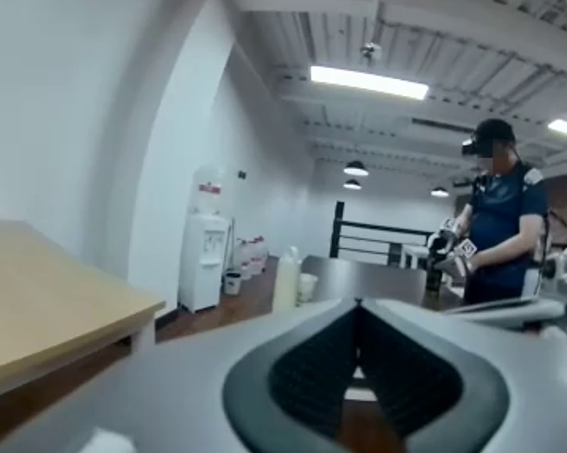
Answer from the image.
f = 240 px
[request] Please report the distance between the lens and the spot at pixel 133,245.
[reply] 1.43 m
[request] I need the actual distance from the spot at pixel 417,86 to the spot at pixel 133,245, not the on-screen one.
[reply] 2.56 m
[request] Please report the distance between the lens and the spot at pixel 297,270.
[reply] 0.61 m
[request] For this image, determine the depth of the spot at pixel 395,62.
[reply] 2.14 m
[request] I'd like to know the distance between the spot at pixel 274,144 and the spot at pixel 327,48.
[reply] 1.82 m
[request] How far is the spot at pixel 327,48 from where the picture was taken?
[reply] 2.26 m
